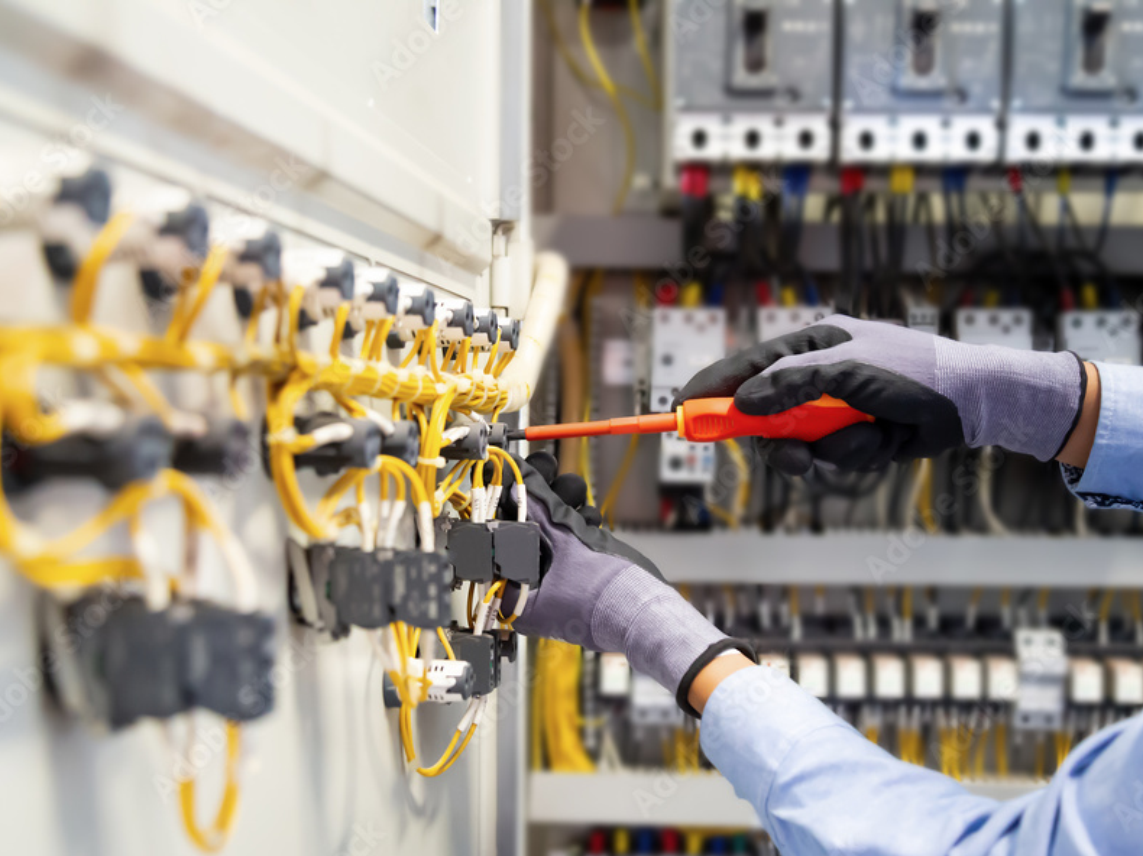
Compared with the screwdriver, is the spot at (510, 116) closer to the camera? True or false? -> false
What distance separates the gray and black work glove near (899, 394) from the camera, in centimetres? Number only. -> 54.3
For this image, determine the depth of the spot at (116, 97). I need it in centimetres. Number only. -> 30.2
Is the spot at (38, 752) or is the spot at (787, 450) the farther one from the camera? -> spot at (787, 450)
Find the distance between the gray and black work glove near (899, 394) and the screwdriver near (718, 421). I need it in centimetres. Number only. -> 9.3
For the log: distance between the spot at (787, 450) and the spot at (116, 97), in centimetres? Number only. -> 36.0
